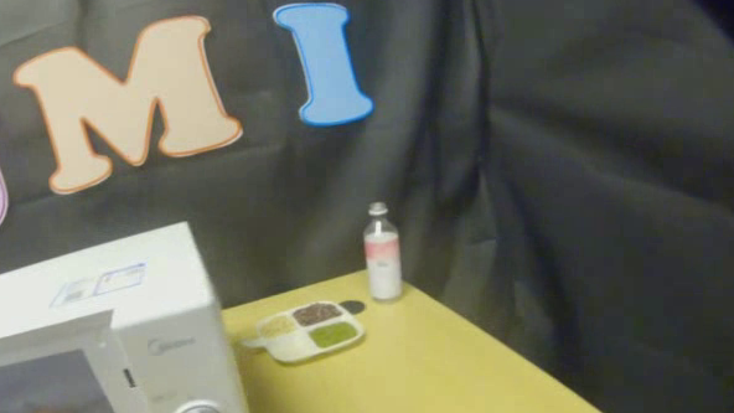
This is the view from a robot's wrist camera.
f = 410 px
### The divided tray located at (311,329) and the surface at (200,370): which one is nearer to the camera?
The surface at (200,370)

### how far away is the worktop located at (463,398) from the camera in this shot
42.4 centimetres

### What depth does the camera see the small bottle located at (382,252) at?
67.7 centimetres

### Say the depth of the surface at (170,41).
61.3 centimetres

